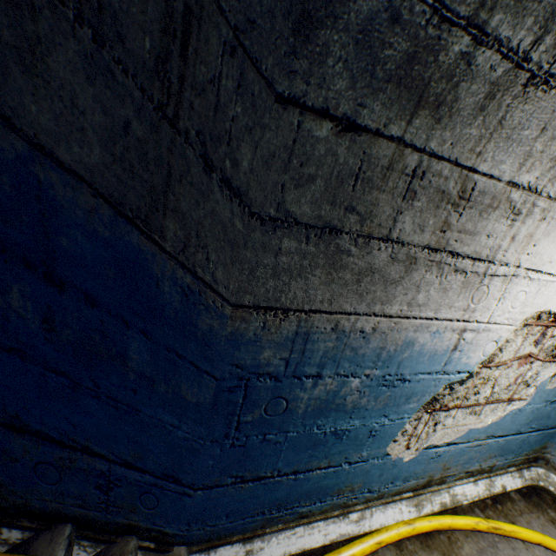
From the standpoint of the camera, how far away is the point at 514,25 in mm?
806

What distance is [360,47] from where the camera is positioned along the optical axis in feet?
2.51

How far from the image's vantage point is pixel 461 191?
112 centimetres

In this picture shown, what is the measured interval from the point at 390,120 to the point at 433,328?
1.01 meters

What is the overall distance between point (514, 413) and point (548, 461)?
1169 millimetres

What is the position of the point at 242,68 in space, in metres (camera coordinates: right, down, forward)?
(-0.09, -0.55, 0.73)

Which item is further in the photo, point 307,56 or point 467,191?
point 467,191

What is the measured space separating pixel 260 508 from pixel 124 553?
658 millimetres

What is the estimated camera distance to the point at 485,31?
31.6 inches

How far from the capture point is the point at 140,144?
0.73 meters

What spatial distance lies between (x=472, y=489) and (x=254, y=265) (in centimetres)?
278

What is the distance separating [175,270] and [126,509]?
1144 mm

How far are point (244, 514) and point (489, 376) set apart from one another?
1.68 meters

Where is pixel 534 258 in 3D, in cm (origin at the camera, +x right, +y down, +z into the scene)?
(134, -10, 145)

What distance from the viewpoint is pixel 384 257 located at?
113cm

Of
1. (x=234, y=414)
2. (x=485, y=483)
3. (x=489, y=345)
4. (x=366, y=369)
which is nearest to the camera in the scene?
(x=234, y=414)

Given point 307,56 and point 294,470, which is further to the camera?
point 294,470

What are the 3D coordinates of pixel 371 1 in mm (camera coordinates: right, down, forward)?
(237, -702, 706)

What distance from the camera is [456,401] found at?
1.76 metres

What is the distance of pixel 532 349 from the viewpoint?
71.3 inches

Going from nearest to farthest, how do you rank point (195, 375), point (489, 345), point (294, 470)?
point (195, 375), point (294, 470), point (489, 345)

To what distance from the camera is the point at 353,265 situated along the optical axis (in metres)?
1.10

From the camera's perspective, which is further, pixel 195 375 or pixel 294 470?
pixel 294 470
